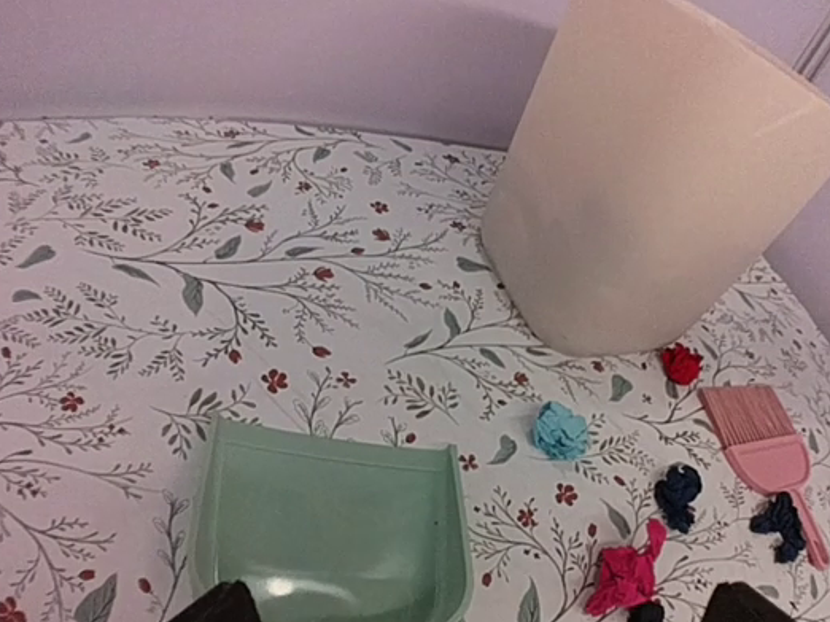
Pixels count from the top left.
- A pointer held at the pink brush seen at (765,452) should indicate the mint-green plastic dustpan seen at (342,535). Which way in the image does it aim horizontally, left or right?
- Left.
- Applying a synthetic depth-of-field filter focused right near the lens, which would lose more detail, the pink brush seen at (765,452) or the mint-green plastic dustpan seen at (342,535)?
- The pink brush.
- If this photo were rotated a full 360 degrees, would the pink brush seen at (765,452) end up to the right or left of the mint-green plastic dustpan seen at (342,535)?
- Right.
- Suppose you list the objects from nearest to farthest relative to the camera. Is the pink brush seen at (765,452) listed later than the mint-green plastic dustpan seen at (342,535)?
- Yes.
